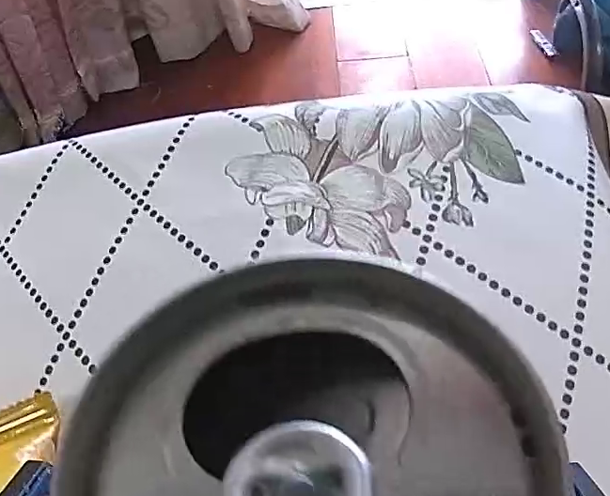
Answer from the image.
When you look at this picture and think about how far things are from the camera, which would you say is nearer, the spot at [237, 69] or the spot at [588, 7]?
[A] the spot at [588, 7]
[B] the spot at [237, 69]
A
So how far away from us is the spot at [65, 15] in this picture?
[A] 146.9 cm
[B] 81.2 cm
B
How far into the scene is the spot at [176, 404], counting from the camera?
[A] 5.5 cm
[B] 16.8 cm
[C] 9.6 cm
C
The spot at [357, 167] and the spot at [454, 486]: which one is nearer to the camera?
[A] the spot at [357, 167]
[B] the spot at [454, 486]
B
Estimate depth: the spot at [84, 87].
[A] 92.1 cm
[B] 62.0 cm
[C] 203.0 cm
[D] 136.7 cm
A
